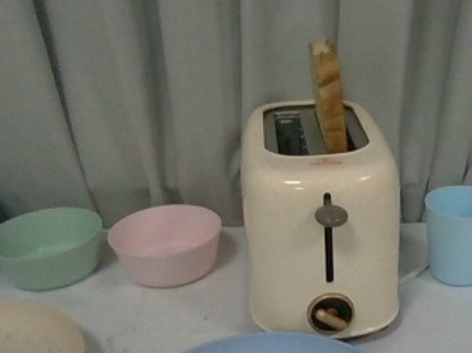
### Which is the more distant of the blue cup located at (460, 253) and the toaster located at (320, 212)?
The blue cup sits farther back.

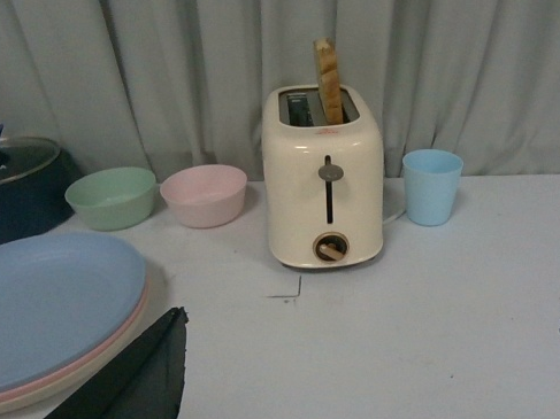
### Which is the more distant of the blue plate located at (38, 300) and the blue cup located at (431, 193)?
The blue cup sits farther back.

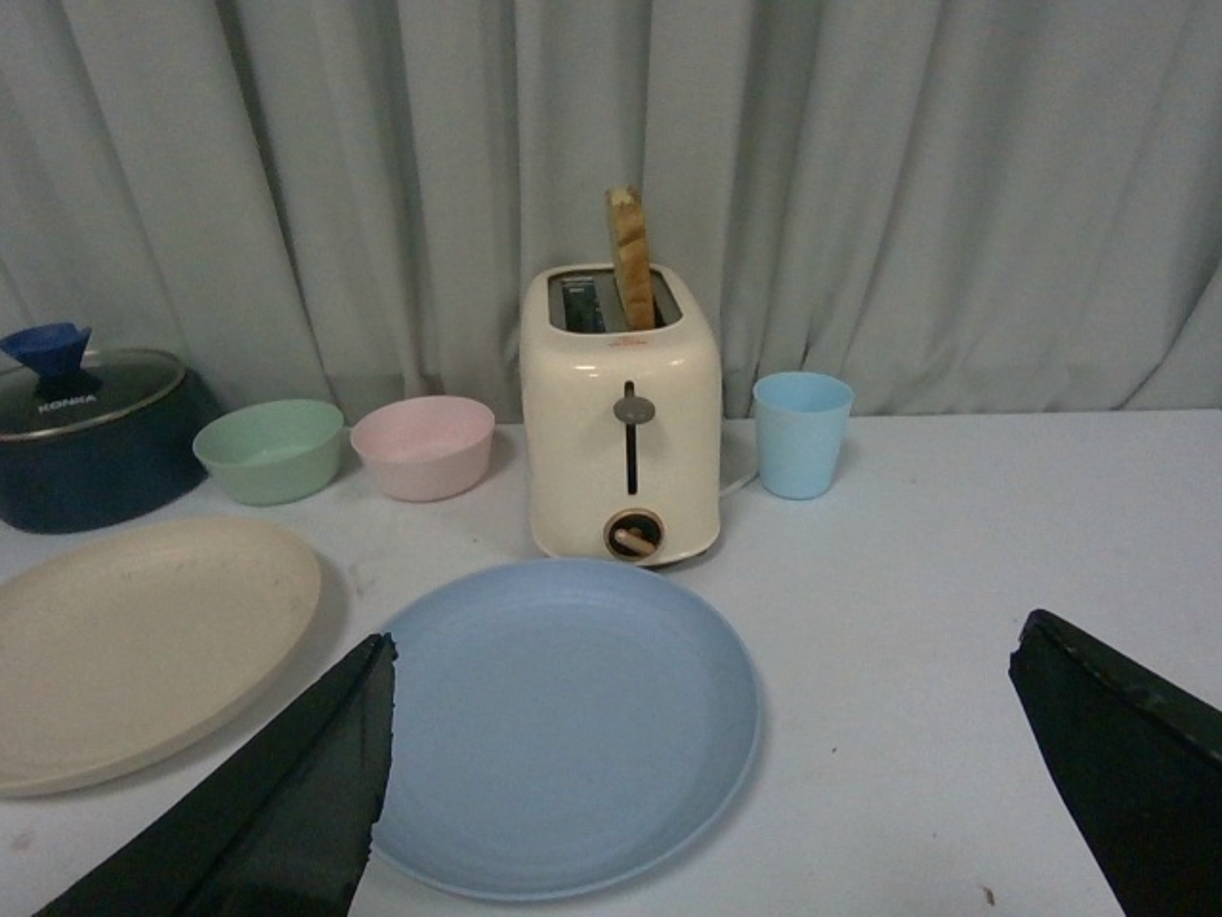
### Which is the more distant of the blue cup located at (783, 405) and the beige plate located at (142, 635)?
The blue cup sits farther back.

